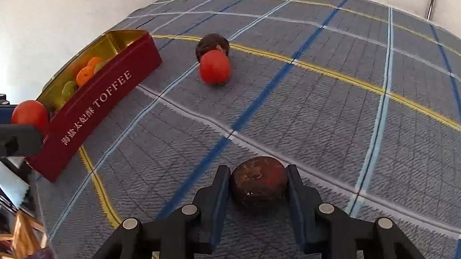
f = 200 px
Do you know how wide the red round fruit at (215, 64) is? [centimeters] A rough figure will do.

roughly 3 centimeters

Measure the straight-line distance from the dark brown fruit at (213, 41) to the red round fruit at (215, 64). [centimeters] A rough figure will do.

roughly 3 centimeters

